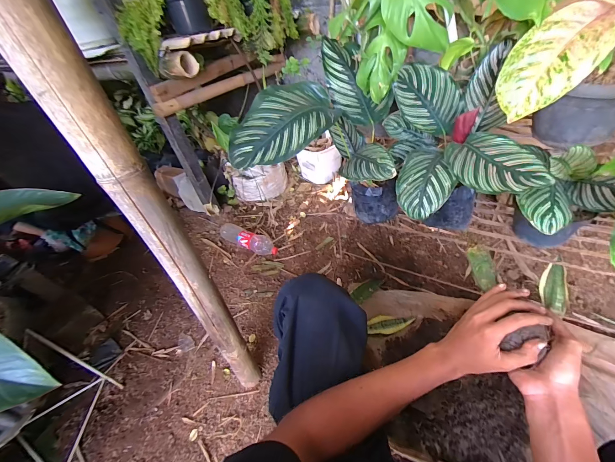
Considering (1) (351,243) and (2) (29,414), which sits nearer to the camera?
(2) (29,414)

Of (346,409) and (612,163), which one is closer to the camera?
(346,409)

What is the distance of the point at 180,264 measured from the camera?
18.57 inches

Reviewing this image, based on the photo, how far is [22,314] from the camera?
0.575 meters

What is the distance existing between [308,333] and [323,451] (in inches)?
5.88

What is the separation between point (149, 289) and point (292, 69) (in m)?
1.112

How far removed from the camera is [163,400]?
2.795 ft

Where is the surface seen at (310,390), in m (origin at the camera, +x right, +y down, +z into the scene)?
(0.005, 0.249, 0.422)

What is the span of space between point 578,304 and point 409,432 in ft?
2.388

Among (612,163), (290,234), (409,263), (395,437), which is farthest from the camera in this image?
(290,234)

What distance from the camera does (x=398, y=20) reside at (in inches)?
18.82

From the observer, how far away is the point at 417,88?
64.8 cm

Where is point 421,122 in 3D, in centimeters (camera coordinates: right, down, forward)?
(29.3, -27.6, 69.3)

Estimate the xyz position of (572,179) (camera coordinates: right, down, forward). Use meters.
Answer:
(0.600, -0.116, 0.614)

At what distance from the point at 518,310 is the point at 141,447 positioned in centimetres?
99.2

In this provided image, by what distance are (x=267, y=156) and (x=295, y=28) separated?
1068 millimetres

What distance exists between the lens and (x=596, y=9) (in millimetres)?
486

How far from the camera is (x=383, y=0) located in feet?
1.532

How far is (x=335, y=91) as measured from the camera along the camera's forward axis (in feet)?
2.244

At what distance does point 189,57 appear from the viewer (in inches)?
38.90

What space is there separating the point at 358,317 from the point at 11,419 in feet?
2.400

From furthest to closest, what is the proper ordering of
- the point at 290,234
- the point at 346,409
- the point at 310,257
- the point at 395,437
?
the point at 290,234 > the point at 310,257 > the point at 395,437 > the point at 346,409

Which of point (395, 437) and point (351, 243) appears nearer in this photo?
point (395, 437)
